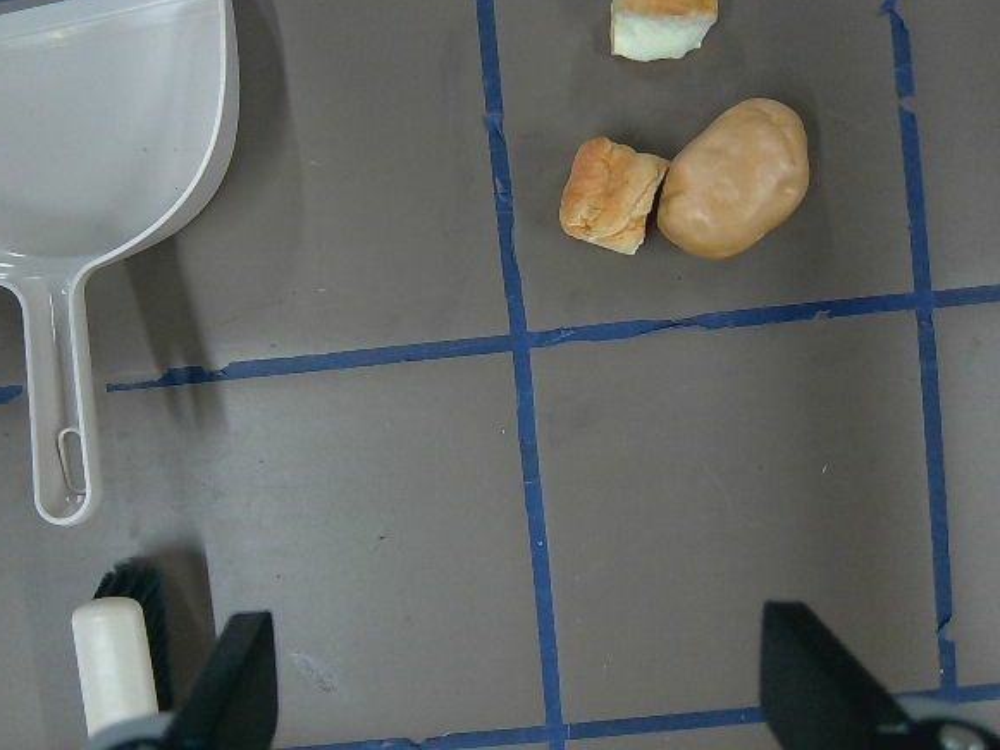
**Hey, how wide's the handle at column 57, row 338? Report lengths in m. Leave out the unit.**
0.032

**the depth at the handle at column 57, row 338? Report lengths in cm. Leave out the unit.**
41.1

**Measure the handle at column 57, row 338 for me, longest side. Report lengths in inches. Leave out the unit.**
4.9

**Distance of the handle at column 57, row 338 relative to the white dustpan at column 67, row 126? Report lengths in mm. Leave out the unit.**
141

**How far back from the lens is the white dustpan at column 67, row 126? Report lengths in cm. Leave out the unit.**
47.2

